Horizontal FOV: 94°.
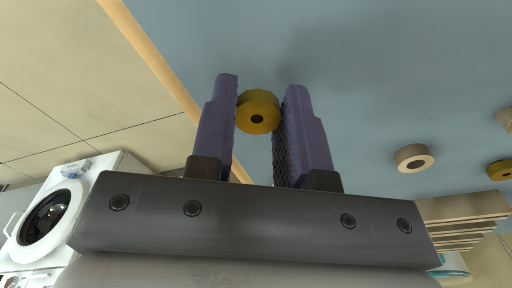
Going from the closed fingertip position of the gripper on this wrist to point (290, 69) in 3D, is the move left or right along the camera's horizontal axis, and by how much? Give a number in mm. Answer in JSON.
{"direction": "right", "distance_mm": 22}

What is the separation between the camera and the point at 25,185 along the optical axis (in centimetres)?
185.3

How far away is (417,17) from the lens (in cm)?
13.1

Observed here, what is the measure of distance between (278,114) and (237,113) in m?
0.02

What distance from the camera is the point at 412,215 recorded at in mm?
73

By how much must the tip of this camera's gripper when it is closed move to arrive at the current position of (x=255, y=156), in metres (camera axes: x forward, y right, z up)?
(0.102, -0.001, -0.032)

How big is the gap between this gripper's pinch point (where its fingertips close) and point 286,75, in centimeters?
4.5

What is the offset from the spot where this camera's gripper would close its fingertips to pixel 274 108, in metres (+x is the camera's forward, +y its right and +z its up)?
(-0.013, 0.009, -0.002)

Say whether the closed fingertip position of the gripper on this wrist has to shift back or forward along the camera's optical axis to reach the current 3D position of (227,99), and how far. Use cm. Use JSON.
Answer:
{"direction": "back", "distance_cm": 3.0}

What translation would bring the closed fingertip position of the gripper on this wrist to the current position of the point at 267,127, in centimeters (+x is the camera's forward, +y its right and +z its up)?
(-0.2, 0.6, -1.1)

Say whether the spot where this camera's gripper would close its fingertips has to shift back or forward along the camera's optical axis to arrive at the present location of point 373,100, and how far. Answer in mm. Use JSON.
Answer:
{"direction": "forward", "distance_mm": 46}

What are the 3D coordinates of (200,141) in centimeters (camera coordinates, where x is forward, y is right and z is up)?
(8.4, -1.9, 0.1)

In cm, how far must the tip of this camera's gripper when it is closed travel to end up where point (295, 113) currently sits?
3.2

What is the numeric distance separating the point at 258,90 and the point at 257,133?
25 mm

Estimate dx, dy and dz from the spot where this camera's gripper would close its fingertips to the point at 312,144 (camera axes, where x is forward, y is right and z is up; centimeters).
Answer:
(-3.7, 2.1, -2.0)

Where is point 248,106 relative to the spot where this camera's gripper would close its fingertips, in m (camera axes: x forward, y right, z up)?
(-0.014, -0.004, -0.002)

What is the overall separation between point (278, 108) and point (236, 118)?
22mm

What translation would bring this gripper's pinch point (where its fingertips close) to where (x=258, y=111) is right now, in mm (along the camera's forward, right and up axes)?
(-11, 1, -4)

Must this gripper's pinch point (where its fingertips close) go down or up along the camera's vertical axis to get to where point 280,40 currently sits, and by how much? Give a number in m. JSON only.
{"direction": "up", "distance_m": 0.042}

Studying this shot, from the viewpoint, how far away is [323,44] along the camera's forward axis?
143 millimetres
